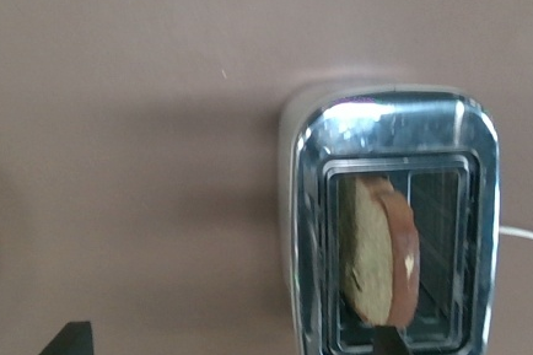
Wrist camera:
For the fingers to point straight at the toaster near (x=394, y=124), how much horizontal and vertical travel is needed?
A: 10 centimeters left and 7 centimeters up
B: 10 centimeters right and 7 centimeters down
C: 10 centimeters right and 7 centimeters up
D: 10 centimeters left and 7 centimeters down
C
Side offset from my fingertips to the bread near (x=377, y=253)?
A: 9 centimeters left
B: 9 centimeters right
B
Forward distance along the approach axis, fingertips to the bread near (x=377, y=253)?
A: 16 centimeters
B: 9 centimeters
C: 29 centimeters
A
